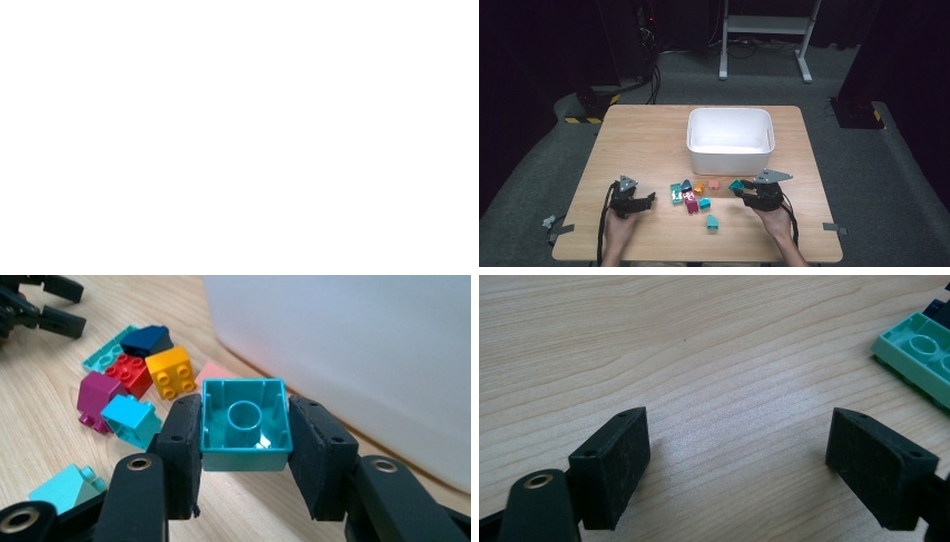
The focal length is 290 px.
Input: which one closer to camera, the pale teal sloped brick seen at (66, 488) or the dark blue brick seen at (147, 338)?
Output: The pale teal sloped brick.
Input: The point at (77, 442) or the point at (169, 343), farther from camera?
Output: The point at (169, 343).
Input: How far is the point at (67, 508) from me, looking through this camera?
Output: Around 5.7 inches.
Input: How far into the scene is the point at (217, 347), counting from the camera?
Output: Around 10.5 inches.
Input: Need to know the nearer one: the point at (316, 355) or the point at (377, 355).
Output: The point at (377, 355).
